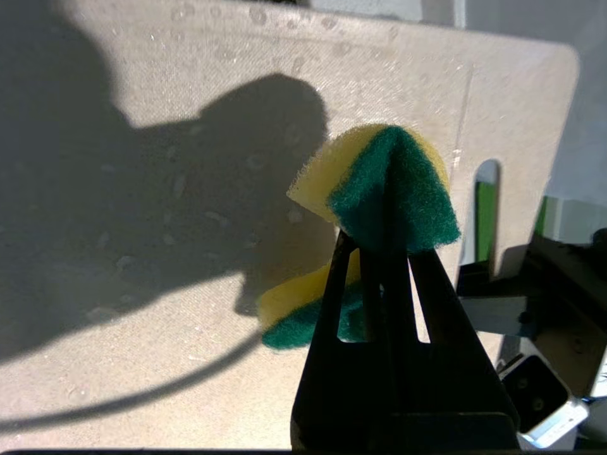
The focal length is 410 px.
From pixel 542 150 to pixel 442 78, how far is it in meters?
0.065

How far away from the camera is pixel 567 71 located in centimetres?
17.7

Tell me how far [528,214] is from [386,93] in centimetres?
10.1

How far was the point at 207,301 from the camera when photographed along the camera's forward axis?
18.5 cm

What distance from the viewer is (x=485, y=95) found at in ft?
0.579

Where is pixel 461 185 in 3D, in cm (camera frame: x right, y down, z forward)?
(7.6, -2.0, 19.1)

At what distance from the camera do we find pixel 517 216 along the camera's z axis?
202mm

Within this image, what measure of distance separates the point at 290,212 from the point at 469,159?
0.286ft

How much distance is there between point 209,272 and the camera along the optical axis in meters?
0.182

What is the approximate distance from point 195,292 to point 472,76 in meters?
0.152

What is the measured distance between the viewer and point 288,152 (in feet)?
0.564

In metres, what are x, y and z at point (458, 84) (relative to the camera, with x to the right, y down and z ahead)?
(0.067, -0.062, 0.173)

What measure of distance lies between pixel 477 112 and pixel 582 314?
0.109m

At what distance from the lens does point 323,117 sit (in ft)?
0.558

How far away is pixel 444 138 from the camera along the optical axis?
18.1 cm

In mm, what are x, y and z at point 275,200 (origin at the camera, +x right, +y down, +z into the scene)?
(-11, -12, 177)

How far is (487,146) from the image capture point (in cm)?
18.5

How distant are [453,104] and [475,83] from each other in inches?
0.53
